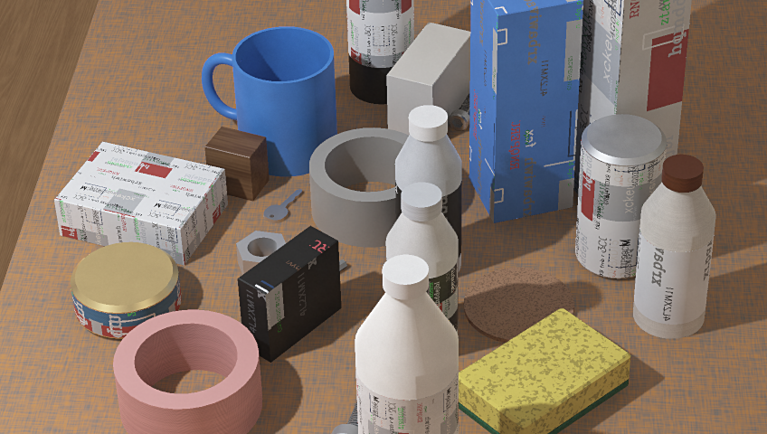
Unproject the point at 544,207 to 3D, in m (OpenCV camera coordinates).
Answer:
(0.135, -0.008, 1.602)

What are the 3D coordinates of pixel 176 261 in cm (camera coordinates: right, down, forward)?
(-16.9, 3.7, 156.3)

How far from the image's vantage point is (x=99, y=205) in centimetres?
156.4

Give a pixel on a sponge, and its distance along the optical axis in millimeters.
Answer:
(544, 378), 1405 millimeters

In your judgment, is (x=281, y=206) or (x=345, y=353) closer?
(x=345, y=353)

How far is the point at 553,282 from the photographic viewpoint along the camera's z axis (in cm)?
153.1

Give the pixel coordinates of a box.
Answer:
(524, 104)

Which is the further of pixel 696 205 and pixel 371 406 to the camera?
pixel 696 205

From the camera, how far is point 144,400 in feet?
4.501

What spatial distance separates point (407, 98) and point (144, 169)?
9.35 inches

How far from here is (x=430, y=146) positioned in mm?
1466

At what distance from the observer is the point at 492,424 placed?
1398mm

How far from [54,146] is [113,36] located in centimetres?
17.8

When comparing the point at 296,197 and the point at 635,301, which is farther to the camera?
the point at 296,197

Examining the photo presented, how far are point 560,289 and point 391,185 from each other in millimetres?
197

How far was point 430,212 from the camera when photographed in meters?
1.390

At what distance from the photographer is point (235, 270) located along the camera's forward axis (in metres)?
1.557

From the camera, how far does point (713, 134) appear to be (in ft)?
5.542

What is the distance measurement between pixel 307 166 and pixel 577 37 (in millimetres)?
282
